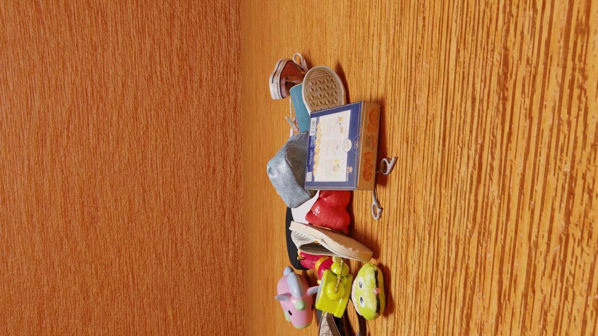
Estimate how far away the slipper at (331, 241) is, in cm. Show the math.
Opposite edges: (291, 234), (373, 255)
True size across the line of sight: about 16.3 cm
Apparent size = sqrt((373 - 291)^2 + (255 - 234)^2) = 85 px
Focal length: about 430 px
Depth = focal length * true size / apparent size = 430 * 16.3 / 85 = 82.5 cm
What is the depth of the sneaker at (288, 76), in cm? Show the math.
Opposite edges: (298, 52), (273, 99)
True size across the line of sight: about 13.7 cm
Apparent size = sqrt((298 - 273)^2 + (99 - 52)^2) = 53 px
Depth = focal length * true size / apparent size = 430 * 13.7 / 53 = 111.2 cm
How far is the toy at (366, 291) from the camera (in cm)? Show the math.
Opposite edges: (368, 262), (368, 320)
True size across the line of sight: about 9.8 cm
Apparent size = 320 - 262 = 58 px
Depth = focal length * true size / apparent size = 430 * 9.8 / 58 = 72.7 cm
